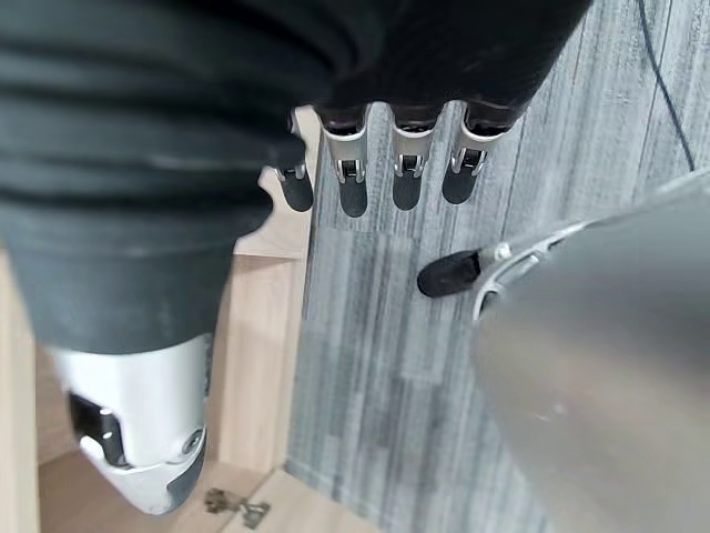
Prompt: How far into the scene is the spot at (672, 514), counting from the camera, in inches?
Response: Close to 5.3 inches.

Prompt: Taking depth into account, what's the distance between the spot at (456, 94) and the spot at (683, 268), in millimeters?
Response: About 146 millimeters.

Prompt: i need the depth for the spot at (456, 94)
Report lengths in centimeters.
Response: Approximately 8.6 centimeters.

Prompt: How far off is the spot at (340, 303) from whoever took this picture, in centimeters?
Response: Roughly 67.5 centimeters.

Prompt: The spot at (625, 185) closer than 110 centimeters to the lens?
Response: yes

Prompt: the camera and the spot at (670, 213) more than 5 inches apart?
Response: yes

